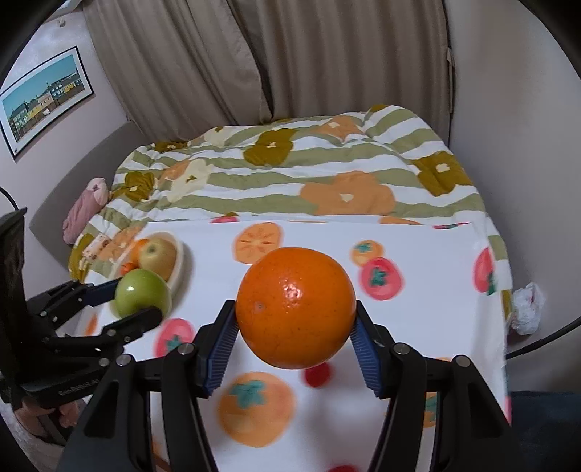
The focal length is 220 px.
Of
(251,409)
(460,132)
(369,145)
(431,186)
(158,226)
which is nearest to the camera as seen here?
(251,409)

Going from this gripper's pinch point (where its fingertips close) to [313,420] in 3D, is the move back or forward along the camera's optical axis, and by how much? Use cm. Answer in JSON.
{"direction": "forward", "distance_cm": 5.3}

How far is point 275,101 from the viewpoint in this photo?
3.363 feet

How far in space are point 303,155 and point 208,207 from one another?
0.405 m

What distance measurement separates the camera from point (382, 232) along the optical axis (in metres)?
0.316

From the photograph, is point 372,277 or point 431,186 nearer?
point 372,277

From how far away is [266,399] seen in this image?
0.208 m

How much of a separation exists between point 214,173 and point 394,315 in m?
0.867

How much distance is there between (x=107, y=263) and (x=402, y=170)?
1.174 meters

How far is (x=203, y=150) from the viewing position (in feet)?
3.748

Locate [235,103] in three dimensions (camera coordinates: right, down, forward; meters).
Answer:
(-0.308, -0.819, 1.039)

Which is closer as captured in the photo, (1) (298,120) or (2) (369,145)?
(2) (369,145)

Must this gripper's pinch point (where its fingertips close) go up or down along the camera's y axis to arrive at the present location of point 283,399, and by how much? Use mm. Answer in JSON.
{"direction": "down", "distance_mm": 130}

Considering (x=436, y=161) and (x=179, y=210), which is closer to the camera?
(x=436, y=161)

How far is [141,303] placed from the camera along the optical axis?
0.485 ft

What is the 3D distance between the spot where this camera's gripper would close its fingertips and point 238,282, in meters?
0.201

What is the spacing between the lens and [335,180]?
68.7 cm

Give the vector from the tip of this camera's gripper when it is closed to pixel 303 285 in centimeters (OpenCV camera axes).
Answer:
(0.4, -2.1, -3.6)

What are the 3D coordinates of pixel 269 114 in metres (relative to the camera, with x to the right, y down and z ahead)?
(-0.115, -0.736, 1.069)

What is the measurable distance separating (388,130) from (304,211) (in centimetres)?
58.3

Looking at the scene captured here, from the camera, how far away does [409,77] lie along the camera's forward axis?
801 mm

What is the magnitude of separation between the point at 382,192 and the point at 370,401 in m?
0.554

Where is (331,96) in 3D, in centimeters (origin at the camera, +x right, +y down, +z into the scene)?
(23.1, -84.8, 102.3)

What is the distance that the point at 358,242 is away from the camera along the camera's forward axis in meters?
0.314

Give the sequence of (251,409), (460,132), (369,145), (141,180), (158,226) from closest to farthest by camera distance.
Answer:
(251,409)
(158,226)
(369,145)
(460,132)
(141,180)

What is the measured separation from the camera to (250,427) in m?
0.187

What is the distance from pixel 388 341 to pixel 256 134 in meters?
1.116
